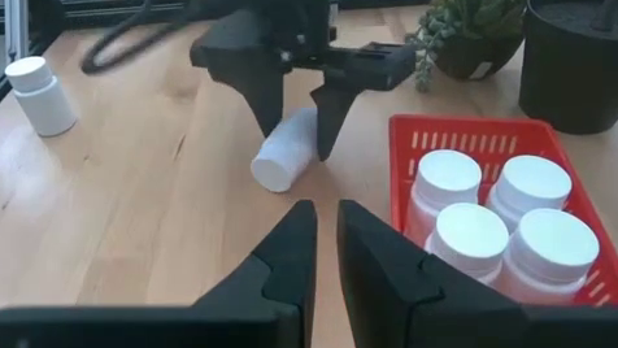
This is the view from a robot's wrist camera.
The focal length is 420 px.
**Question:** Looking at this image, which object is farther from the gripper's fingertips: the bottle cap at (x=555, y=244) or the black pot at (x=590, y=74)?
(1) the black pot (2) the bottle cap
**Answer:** (1)

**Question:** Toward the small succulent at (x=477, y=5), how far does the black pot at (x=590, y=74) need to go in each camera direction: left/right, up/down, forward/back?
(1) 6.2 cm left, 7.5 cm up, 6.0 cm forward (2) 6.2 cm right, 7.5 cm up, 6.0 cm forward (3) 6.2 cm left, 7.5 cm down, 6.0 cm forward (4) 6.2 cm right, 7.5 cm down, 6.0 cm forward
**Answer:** (1)

